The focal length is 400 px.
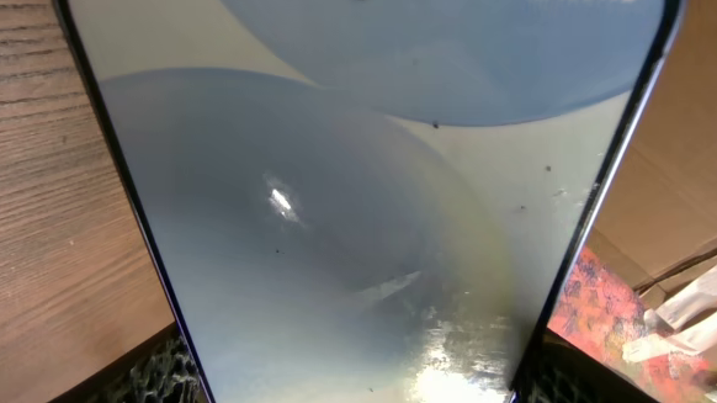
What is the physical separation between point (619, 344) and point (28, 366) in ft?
3.475

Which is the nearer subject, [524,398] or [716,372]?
[524,398]

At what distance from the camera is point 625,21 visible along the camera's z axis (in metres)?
0.050

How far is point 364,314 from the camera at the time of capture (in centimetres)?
7.8

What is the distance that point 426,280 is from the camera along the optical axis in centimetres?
7.3

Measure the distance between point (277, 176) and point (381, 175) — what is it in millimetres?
17

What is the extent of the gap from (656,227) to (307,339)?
890mm

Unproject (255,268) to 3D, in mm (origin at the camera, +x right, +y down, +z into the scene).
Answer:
(-19, 12, 73)

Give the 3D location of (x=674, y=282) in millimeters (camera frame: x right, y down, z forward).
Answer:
(622, 160, 771)

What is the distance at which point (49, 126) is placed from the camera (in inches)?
5.22

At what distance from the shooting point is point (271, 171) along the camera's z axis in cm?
6.4

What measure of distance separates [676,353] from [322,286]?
1.055m

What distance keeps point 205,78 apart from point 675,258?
948 mm

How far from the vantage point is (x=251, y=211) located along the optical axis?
0.068 m

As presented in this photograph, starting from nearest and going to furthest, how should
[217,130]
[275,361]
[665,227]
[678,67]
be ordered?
1. [217,130]
2. [275,361]
3. [678,67]
4. [665,227]

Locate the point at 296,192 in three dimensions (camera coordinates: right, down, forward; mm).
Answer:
(-10, -1, 66)

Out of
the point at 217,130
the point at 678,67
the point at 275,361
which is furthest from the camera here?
the point at 678,67

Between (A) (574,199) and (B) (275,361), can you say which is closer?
(A) (574,199)

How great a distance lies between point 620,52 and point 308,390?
87 mm

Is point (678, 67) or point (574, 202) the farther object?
point (678, 67)

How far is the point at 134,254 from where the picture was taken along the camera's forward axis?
22.9cm

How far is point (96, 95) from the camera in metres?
0.058

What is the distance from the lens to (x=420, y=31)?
0.169 ft
